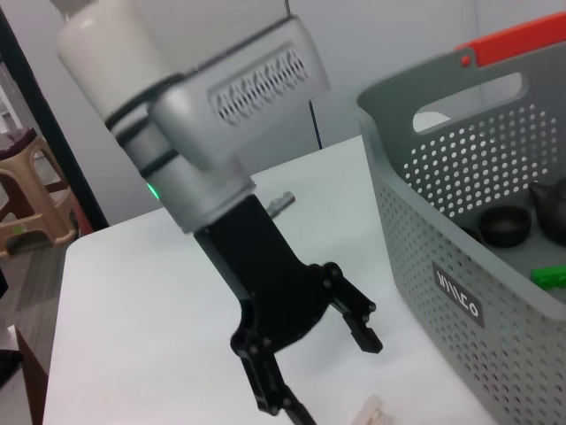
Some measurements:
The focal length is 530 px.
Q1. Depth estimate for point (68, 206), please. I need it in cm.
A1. 240.7

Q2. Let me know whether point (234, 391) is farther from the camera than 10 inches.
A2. yes

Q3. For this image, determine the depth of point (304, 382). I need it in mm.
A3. 452

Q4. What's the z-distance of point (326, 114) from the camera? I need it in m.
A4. 0.921

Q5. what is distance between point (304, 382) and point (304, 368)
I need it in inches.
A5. 0.6

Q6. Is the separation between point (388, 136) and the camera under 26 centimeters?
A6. no

